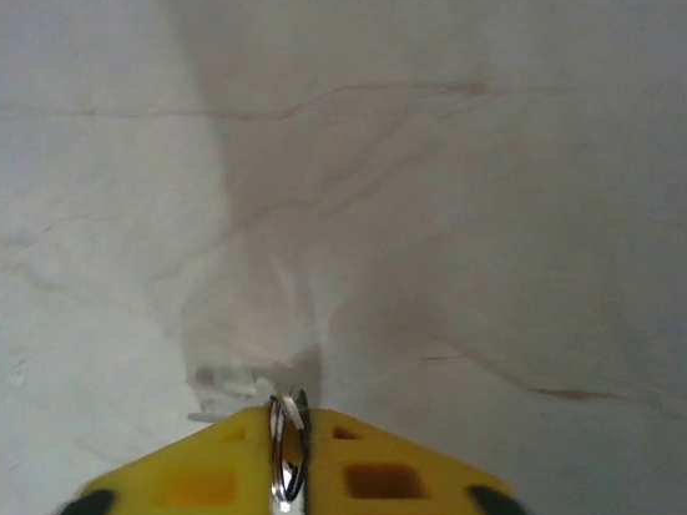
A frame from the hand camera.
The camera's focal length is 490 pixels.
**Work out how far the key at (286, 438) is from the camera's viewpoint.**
Approx. 89 millimeters.

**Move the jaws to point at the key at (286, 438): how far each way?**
Left 1 millimeter, up 3 millimeters.

